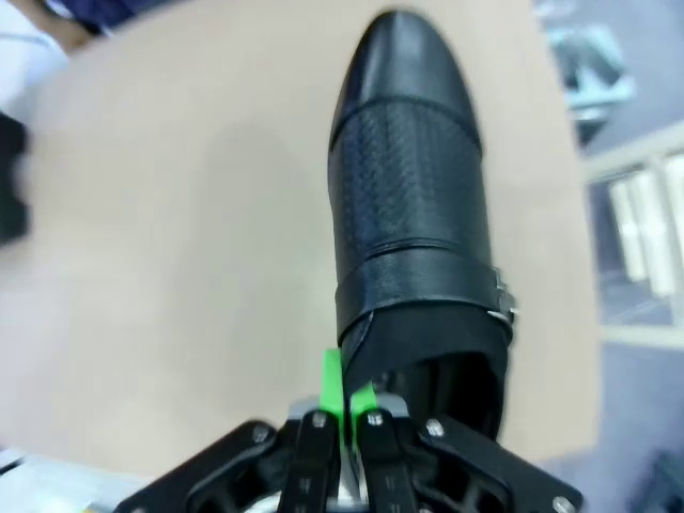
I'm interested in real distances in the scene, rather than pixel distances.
How long would a straight line from the spot at pixel <624, 423> to the spot at pixel <110, 129> be? Reply in plain English.
=> Roughly 172 cm.
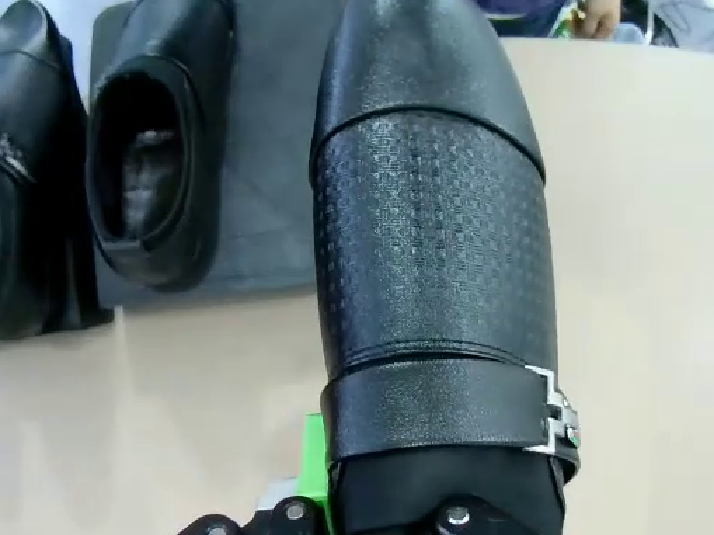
How long would a straight line from the spot at pixel <286, 20> to the spot at pixel <422, 471> be? Reply in plain English.
=> Roughly 36 cm.
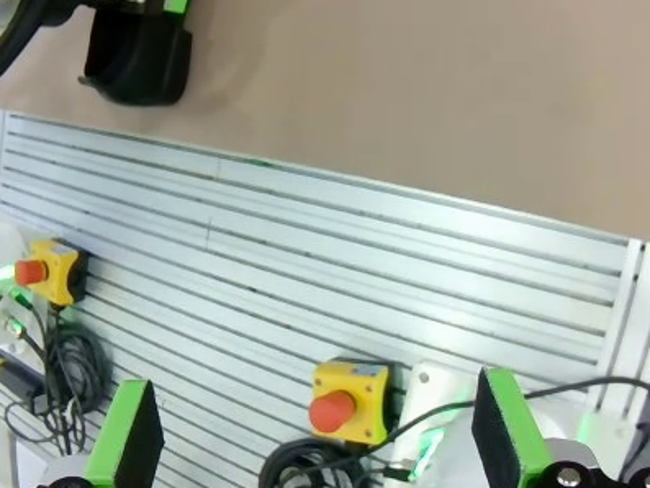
How long would a straight line from the spot at pixel <501, 234> to the spot at pixel <336, 243> be? Reply in plain English.
=> Roughly 18 cm.
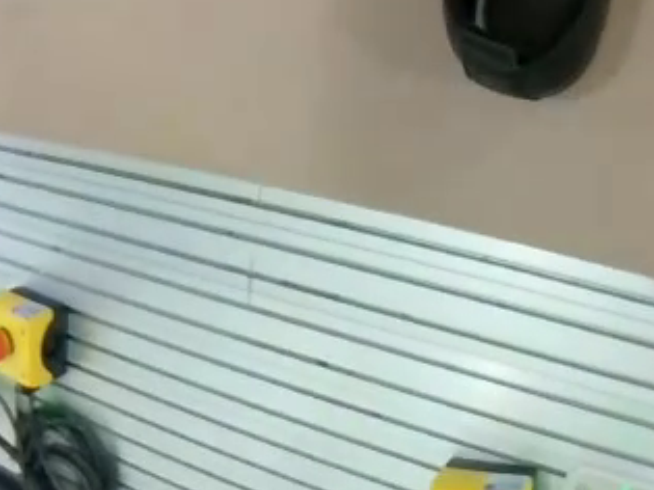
How long would a straight line from the spot at pixel <129, 69> to the spot at pixel <397, 416> be? Reply in plain English.
=> Roughly 34 cm.
